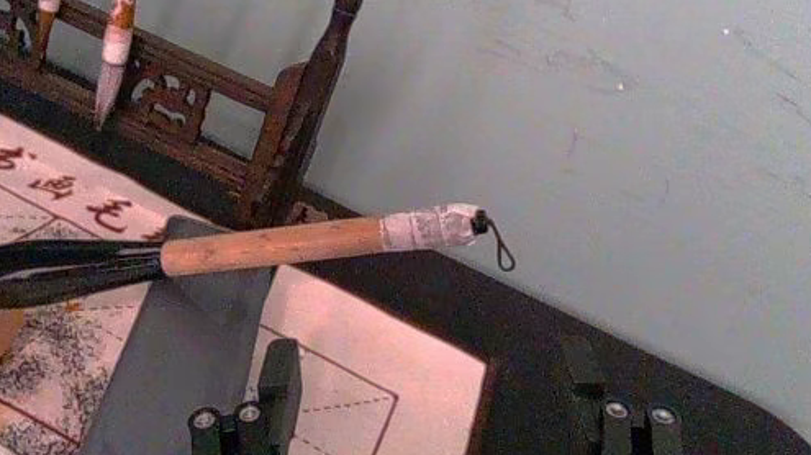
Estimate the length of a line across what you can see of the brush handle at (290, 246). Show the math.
Real size: about 11.3 cm
Endpoints: (161, 263), (474, 222)
Size in the image = sqrt((474 - 161)^2 + (263 - 222)^2) = 316 px
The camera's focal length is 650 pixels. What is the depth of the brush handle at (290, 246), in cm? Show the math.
Distance = focal length * real size / size in the image = 650 * 11.3 / 316 = 23.2 cm
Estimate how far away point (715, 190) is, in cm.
39.0
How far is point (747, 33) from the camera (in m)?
0.35
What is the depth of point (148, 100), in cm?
33.4
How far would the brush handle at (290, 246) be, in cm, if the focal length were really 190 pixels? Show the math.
Distance = focal length * real size / size in the image = 190 * 11.3 / 316 = 6.8 cm
